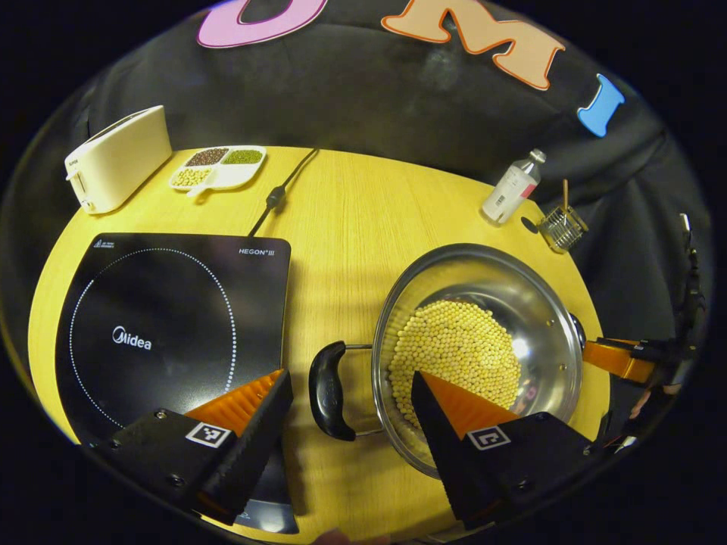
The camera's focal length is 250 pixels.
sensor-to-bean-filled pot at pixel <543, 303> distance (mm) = 225
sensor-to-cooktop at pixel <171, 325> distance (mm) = 142
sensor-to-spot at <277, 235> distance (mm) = 281
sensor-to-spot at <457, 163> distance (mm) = 486
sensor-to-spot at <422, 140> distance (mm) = 433
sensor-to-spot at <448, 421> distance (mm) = 87
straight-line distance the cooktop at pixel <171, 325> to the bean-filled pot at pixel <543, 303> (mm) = 371
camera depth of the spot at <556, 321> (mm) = 213
